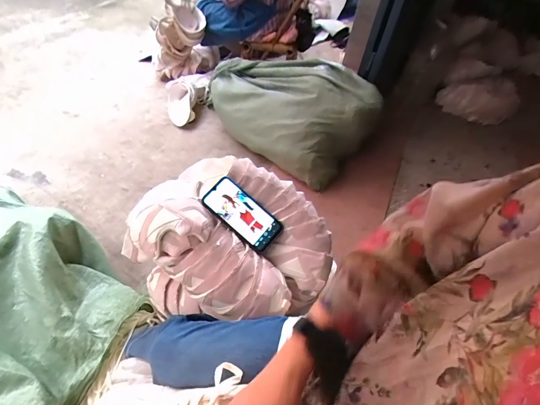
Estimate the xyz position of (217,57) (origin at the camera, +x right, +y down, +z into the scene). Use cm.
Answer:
(-34.8, -96.8, 207.4)

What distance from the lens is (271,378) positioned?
30.0 cm

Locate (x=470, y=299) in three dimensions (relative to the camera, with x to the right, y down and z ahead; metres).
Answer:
(0.151, 0.073, 0.235)

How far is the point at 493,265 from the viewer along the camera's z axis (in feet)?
0.743

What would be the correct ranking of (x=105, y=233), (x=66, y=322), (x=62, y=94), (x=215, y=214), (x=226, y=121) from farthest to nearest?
(x=62, y=94), (x=226, y=121), (x=105, y=233), (x=66, y=322), (x=215, y=214)

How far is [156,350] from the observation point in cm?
44.0

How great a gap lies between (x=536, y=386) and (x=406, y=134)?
146.3 cm

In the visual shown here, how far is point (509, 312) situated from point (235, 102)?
4.207ft

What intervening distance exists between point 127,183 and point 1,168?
543 mm

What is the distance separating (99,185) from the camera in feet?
4.178

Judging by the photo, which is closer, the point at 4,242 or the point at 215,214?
the point at 215,214

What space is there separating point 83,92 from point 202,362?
182.7 centimetres

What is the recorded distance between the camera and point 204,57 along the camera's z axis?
1.879m

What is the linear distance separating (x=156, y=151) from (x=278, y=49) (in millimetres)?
933

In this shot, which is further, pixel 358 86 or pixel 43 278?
pixel 358 86

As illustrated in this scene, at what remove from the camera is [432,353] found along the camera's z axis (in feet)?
0.770

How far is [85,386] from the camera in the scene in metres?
0.674

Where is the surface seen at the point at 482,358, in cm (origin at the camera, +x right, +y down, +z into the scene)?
(13.2, 9.7, 19.3)

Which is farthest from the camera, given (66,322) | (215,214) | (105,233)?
(105,233)

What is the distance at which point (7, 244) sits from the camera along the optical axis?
2.454 feet

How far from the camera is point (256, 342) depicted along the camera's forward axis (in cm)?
42.8

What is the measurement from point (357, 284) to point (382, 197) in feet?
3.509

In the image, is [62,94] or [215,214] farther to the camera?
[62,94]
